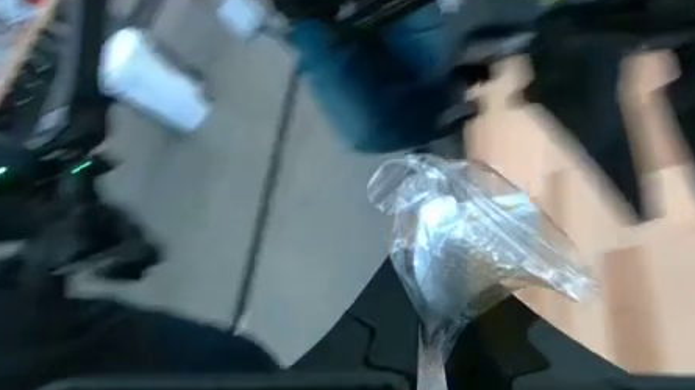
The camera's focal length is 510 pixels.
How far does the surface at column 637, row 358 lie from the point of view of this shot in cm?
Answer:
41.3
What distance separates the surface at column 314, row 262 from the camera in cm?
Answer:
205.5
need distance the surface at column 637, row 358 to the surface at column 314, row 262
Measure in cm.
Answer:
168.9
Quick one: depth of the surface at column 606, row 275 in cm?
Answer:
45.8
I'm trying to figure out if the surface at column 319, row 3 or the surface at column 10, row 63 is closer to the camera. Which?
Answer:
surface at column 319, row 3
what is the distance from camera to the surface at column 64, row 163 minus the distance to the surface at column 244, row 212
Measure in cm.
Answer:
-193.9
